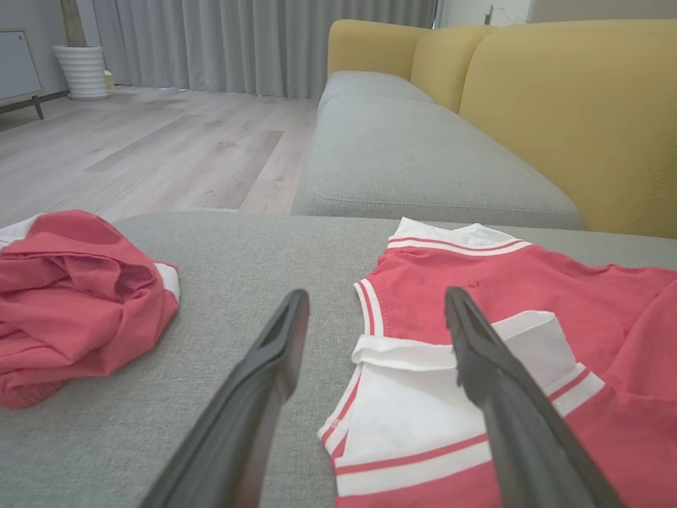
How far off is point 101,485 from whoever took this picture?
around 0.18 m
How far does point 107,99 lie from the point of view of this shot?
around 2.97 m
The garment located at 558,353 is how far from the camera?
around 0.18 m
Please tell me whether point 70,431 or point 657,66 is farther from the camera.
point 657,66
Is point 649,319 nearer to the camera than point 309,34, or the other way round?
point 649,319
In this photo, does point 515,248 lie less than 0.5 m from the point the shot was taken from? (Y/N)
Y
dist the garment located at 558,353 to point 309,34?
around 3.83 m
